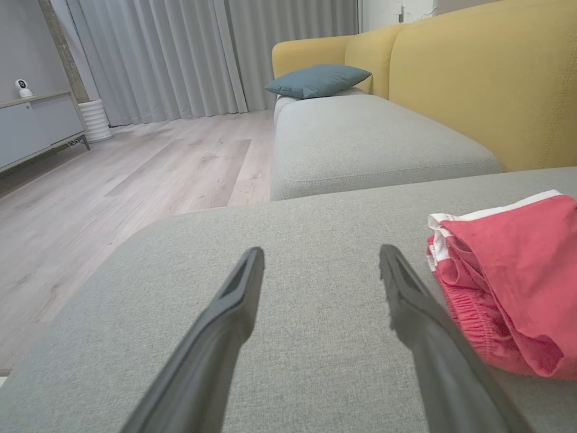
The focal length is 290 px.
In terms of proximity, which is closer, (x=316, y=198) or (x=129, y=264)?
(x=129, y=264)

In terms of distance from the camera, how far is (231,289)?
0.291ft

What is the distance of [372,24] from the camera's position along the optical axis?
8.704ft

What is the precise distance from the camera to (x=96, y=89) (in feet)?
11.69

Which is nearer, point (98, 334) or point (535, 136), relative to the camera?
point (98, 334)

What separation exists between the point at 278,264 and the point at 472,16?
1.00 m

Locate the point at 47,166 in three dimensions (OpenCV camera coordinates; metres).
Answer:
(-1.880, -0.391, 2.449)

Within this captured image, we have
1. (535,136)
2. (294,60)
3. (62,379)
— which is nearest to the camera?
(62,379)

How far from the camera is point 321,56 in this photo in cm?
262.7

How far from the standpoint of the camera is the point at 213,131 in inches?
114.50

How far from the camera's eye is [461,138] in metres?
0.74

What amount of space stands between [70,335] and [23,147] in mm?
2457

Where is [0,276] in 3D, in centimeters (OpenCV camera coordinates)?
(-104.1, 22.0, 111.6)

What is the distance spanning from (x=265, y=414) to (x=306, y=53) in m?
2.92

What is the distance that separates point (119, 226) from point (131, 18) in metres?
3.02

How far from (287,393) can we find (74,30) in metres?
4.38

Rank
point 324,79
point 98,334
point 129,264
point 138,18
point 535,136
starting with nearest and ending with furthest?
point 98,334
point 129,264
point 535,136
point 324,79
point 138,18

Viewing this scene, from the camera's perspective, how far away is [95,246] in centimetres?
121.5

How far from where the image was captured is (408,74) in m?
1.26

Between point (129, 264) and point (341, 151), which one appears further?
point (341, 151)

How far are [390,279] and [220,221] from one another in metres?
0.40

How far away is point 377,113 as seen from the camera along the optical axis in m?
1.04

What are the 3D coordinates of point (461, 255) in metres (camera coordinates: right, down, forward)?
(0.130, 0.029, 0.207)
